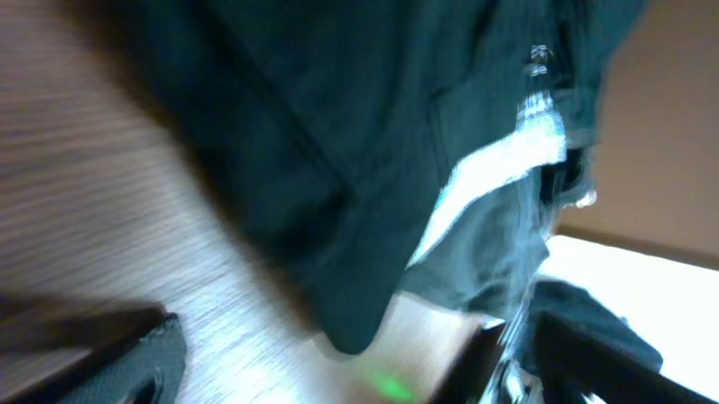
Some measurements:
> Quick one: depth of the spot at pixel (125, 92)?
8.0 centimetres
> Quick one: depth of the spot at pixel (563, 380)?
8.1 centimetres
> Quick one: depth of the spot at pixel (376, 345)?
18.9 centimetres
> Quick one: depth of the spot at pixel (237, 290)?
11.3 centimetres
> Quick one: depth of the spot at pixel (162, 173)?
8.9 centimetres
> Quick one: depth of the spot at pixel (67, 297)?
7.8 centimetres
